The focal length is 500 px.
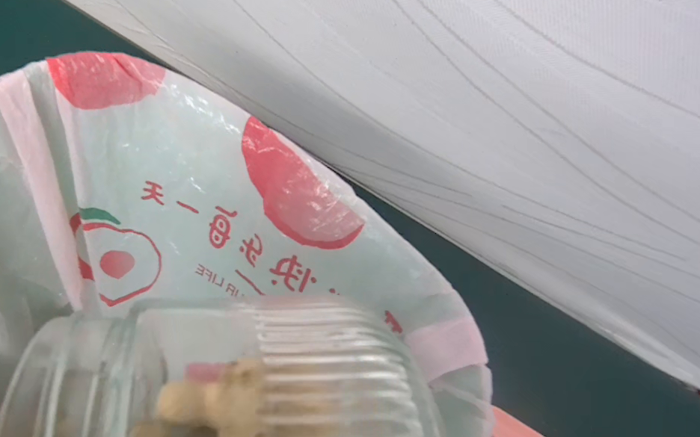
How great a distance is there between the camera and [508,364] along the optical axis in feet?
1.78

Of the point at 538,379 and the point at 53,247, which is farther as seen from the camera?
the point at 538,379

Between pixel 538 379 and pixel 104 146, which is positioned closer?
pixel 104 146

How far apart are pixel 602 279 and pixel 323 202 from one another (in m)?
0.46

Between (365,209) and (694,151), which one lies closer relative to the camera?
(365,209)

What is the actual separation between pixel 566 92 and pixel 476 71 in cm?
6.7

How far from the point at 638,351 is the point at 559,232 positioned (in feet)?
0.59

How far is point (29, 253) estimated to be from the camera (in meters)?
0.21

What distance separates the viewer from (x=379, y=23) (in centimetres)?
44.5

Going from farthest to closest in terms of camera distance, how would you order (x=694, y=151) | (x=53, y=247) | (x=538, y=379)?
(x=538, y=379)
(x=694, y=151)
(x=53, y=247)

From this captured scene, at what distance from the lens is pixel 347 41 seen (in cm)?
46.2

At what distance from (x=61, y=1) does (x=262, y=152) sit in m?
0.47

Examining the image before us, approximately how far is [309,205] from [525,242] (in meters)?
0.42

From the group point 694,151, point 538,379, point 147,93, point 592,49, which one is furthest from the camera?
point 538,379

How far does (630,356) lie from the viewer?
62.0 centimetres

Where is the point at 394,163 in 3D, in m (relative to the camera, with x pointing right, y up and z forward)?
(0.039, 0.051, 0.547)

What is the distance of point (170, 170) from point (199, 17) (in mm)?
320

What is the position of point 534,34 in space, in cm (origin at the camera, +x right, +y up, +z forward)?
(12.7, 12.4, 42.5)

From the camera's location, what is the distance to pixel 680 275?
0.55m

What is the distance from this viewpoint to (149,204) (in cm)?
22.5

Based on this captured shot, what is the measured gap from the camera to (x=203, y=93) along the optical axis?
0.19 meters

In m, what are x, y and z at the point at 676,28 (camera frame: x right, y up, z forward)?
(0.209, 0.117, 0.412)

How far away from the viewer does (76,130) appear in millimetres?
186
